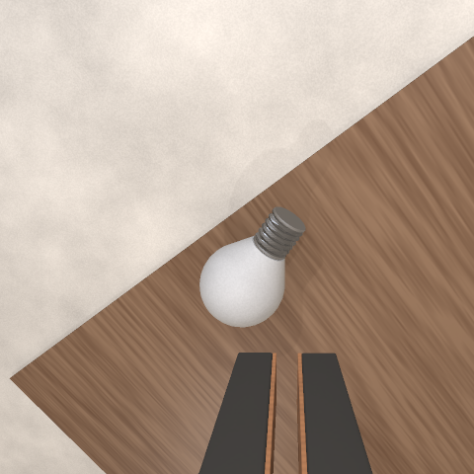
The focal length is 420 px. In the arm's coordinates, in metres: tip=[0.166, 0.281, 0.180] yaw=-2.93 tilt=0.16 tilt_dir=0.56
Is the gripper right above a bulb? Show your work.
Bulb: at (251, 272)
Going straight down, the gripper lands at: (325, 218)
Gap right in the image ≈ -0.028 m
Gap up in the image ≈ -0.015 m
Image right, in the arm's axes = (cos(yaw), sin(yaw)) = (cos(-2.93), sin(-2.93)) = (-0.978, -0.210)
Image up, in the arm's axes = (-sin(yaw), cos(yaw)) = (0.210, -0.978)
Move = gap right × image right + gap up × image up = -0.028 × (-0.978, -0.210) + (-0.015) × (0.210, -0.978) = (0.024, 0.021) m
New position = tip + move = (0.166, 0.281) + (0.024, 0.021) = (0.190, 0.302) m
Length of the move = √(0.024² + 0.021²) = 0.032 m
Lined up (within 0.02 m)? 0.032 ≥ 0.02, so no
